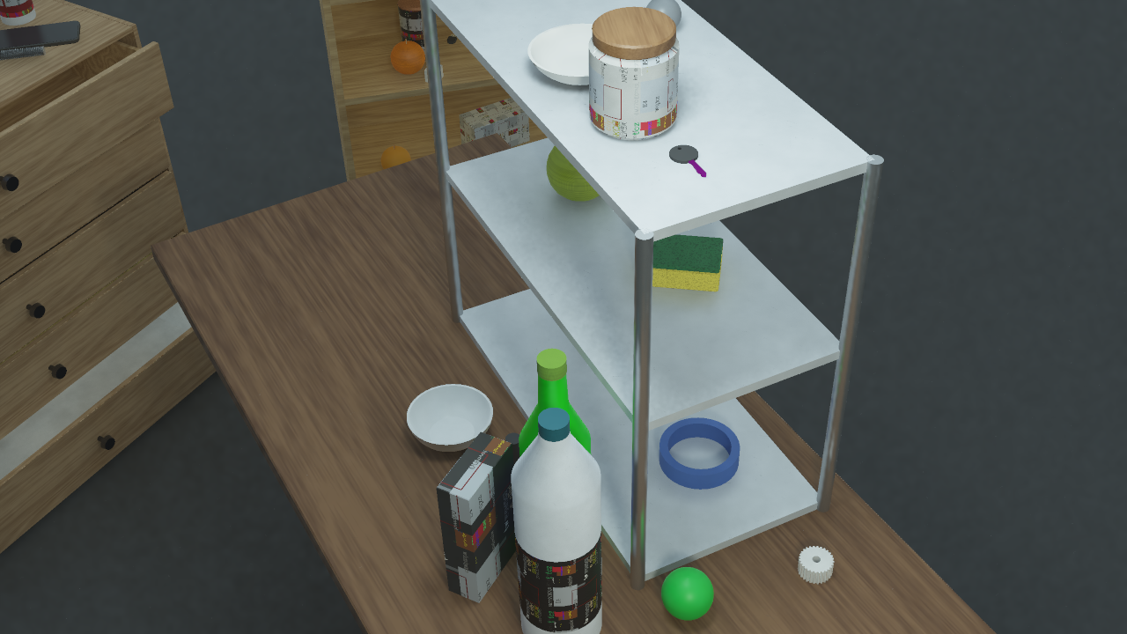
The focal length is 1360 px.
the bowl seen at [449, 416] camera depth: 1.72 meters
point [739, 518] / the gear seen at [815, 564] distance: 0.11 meters
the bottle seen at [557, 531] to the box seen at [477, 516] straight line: 0.14 meters
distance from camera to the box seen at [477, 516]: 1.42 meters
